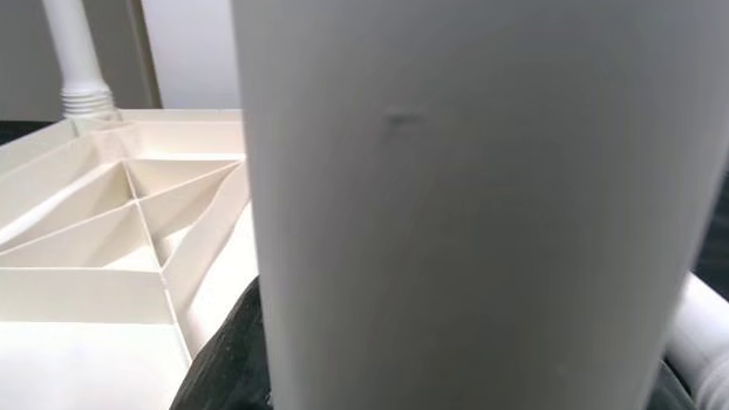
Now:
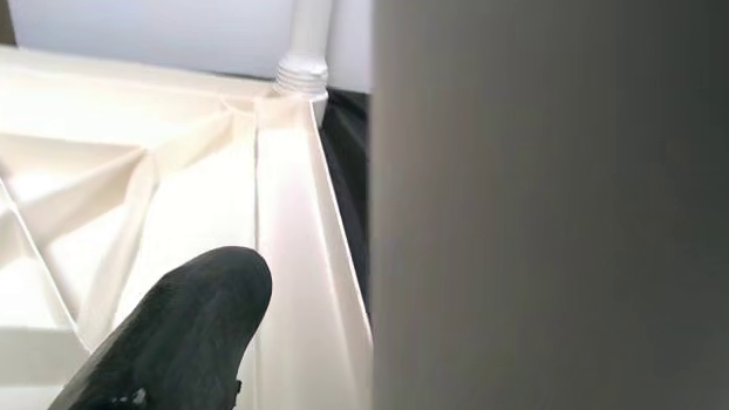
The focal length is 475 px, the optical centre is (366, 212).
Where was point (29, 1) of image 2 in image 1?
[158, 61]
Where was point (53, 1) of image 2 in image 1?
[174, 58]
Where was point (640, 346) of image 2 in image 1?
on the gripper
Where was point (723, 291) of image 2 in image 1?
on the gripper
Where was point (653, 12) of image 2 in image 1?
on the gripper
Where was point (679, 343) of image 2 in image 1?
on the gripper
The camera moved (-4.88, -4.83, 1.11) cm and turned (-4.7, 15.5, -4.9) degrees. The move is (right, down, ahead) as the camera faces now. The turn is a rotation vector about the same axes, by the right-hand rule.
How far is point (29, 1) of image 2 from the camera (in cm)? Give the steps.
In image 1: (158, 61)
Lens distortion: small
With the camera's turn undone = (158, 61) rotated by (4.7, -15.5, 4.9) degrees = (-12, -43)
Parallax in y = -43 - 1 = -44 px
Pixels from centre = -43 - 212 = -255 px
Depth = (focal length · move down - pixels from centre · move ahead) / parallax = (475 · (-4.83) - (-255) · 1.11) / (-44) = (-2294.25 - (-283.05)) / (-44) = -2011.2 / (-44) = 45.7 cm
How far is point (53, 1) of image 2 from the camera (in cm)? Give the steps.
In image 1: (174, 58)
Lens distortion: small
With the camera's turn undone = (174, 58) rotated by (4.7, -15.5, 4.9) degrees = (10, -42)
Parallax in x = 10 - 53 = -43 px
Pixels from centre = 10 - 366 = -356 px
Depth = (focal length · move right - pixels from centre · move ahead) / parallax = (475 · (-4.88) - (-356) · 1.11) / (-43) = (-2318 - (-395.16)) / (-43) = -1922.84 / (-43) = 44.7 cm
